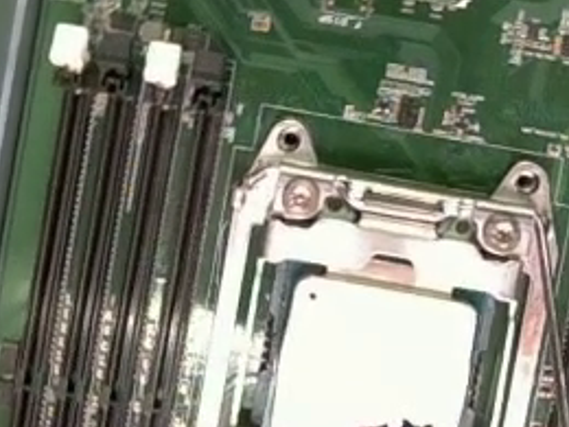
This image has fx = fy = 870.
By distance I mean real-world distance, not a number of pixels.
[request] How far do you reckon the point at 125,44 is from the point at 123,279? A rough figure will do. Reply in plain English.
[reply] Estimated: 6 centimetres.
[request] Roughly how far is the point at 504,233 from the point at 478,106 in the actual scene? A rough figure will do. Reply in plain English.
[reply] Straight line: 3 centimetres.
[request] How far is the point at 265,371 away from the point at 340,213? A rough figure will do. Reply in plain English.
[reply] Around 4 centimetres.
